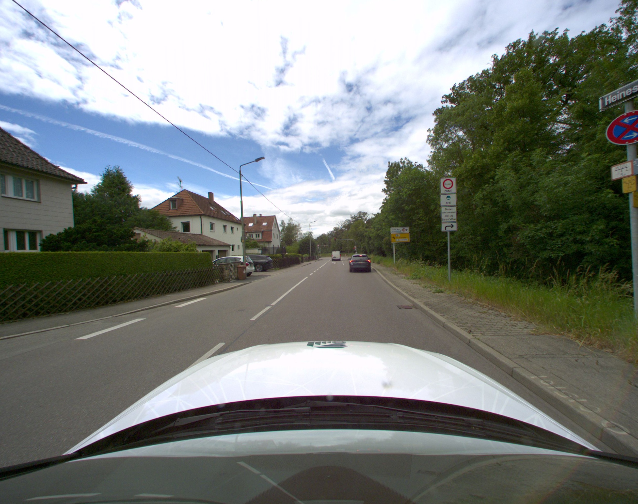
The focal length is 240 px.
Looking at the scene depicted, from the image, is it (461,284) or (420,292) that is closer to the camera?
(461,284)

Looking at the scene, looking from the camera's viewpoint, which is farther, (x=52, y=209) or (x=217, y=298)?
(x=52, y=209)

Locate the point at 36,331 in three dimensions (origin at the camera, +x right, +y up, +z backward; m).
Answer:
(-6.75, -1.88, -5.61)

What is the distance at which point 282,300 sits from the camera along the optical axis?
8.41 m

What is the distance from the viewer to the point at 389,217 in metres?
25.5

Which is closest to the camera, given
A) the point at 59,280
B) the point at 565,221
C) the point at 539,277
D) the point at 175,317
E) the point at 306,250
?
the point at 175,317

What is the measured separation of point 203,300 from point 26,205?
12.6 m

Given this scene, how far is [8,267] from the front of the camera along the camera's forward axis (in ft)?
21.2

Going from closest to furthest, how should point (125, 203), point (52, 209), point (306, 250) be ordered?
point (52, 209) → point (125, 203) → point (306, 250)

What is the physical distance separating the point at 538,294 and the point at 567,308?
0.60 m

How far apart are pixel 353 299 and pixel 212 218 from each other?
94.5 ft

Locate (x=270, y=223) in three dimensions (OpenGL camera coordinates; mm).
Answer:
(-14095, 7089, -63041)

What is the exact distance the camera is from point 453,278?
27.6 ft

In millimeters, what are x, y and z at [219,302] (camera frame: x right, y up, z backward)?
(-3646, -1813, -8408)

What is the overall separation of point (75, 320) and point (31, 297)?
1484mm

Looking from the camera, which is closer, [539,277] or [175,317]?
[175,317]

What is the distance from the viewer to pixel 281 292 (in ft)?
33.1

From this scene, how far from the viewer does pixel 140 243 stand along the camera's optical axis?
17.0 metres

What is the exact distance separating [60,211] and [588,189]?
25165 millimetres

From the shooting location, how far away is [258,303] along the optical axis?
316 inches

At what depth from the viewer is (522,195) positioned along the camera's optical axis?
1223 cm

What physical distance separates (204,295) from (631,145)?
11.5m

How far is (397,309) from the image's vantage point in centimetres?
670
